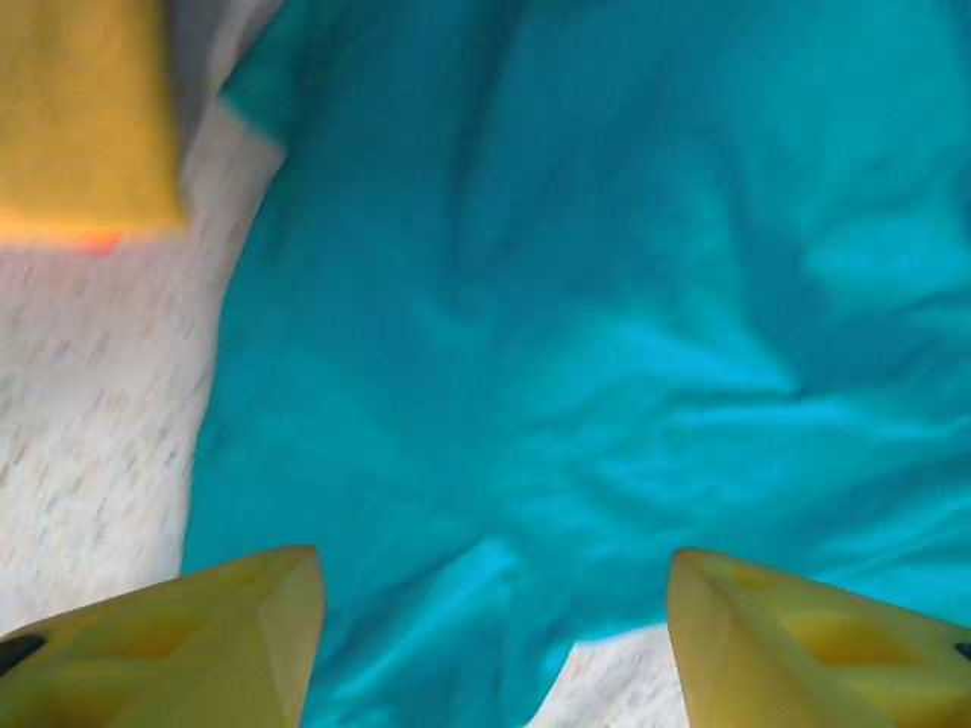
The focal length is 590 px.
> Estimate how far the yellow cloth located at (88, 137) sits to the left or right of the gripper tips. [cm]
left by 9.4 centimetres
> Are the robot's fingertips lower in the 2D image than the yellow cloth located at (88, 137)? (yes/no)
yes
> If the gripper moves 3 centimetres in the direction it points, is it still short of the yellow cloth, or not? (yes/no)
yes
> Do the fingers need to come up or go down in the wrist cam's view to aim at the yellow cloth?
up
